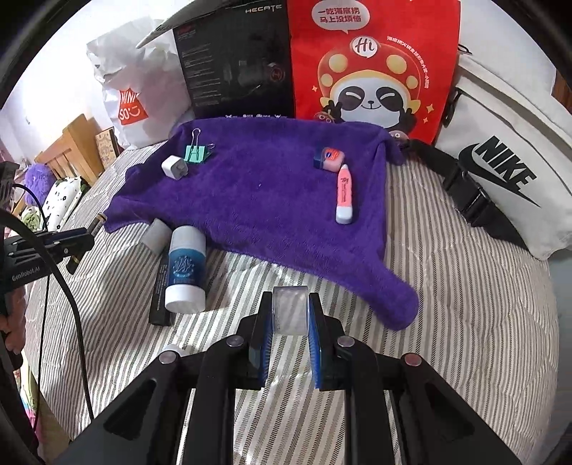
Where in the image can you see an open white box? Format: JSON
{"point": null}
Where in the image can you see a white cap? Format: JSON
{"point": [344, 215]}
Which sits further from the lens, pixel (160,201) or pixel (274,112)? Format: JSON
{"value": "pixel (274,112)"}
